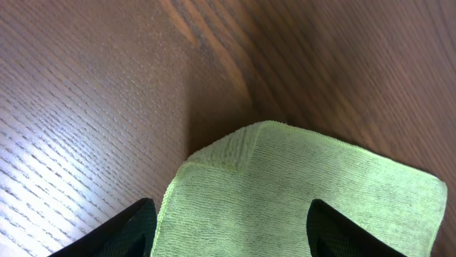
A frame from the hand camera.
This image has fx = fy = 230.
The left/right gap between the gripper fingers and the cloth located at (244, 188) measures 1.2 cm right.
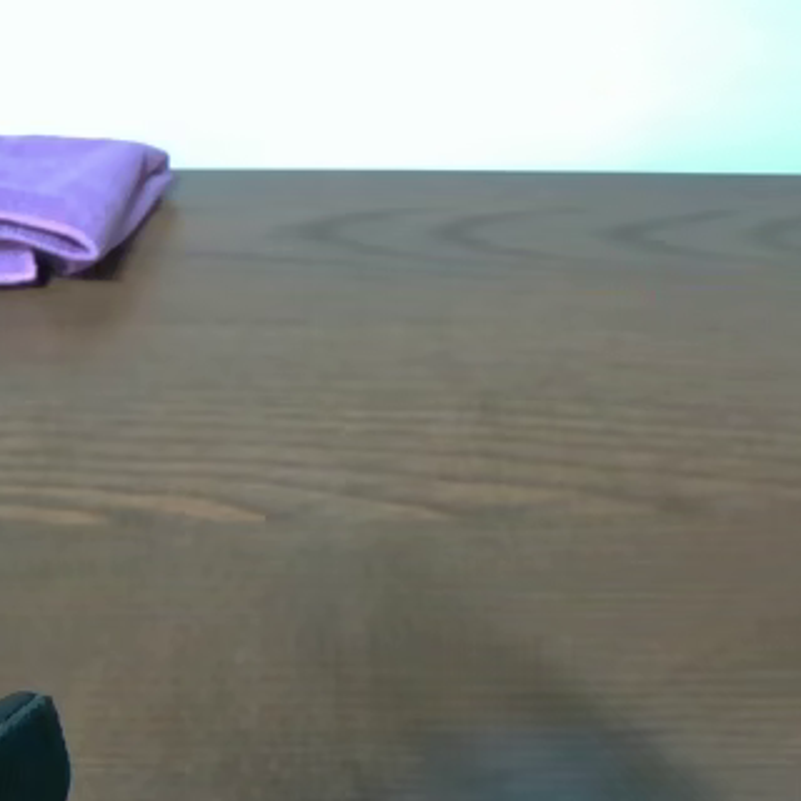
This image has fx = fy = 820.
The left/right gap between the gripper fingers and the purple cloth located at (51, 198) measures 20.9 cm left.
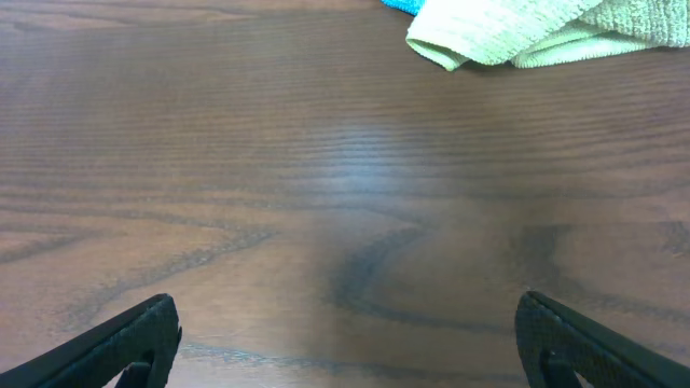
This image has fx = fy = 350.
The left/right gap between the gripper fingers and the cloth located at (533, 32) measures 11.5 cm right.
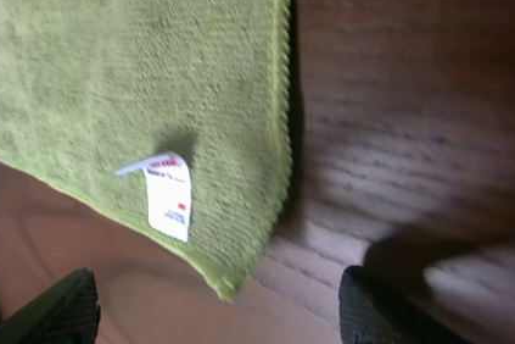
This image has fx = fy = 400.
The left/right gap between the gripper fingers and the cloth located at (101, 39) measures 4.1 cm left.
